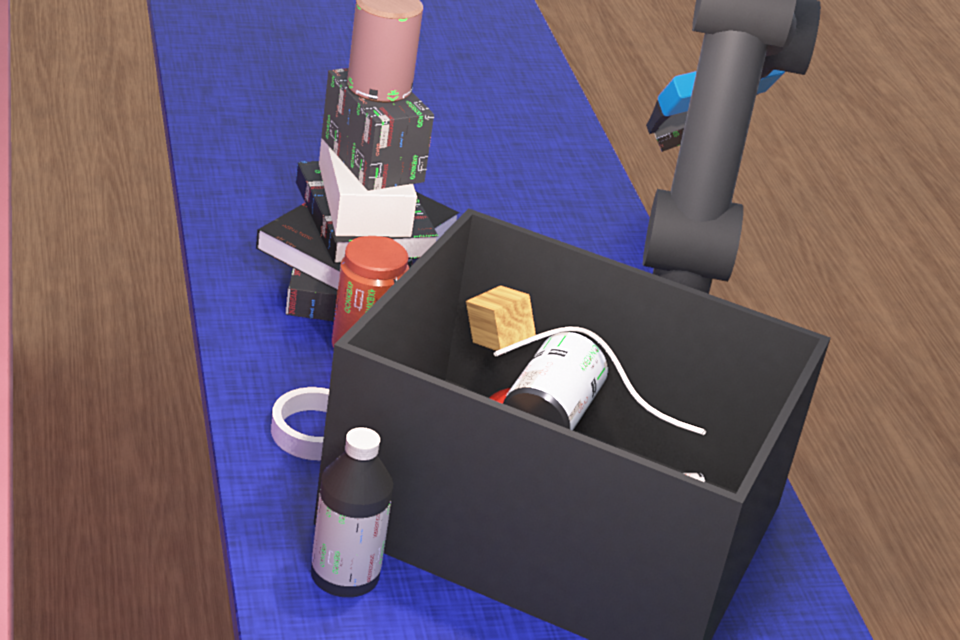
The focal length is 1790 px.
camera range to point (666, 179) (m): 4.25
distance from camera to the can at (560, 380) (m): 1.78
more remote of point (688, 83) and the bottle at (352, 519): point (688, 83)
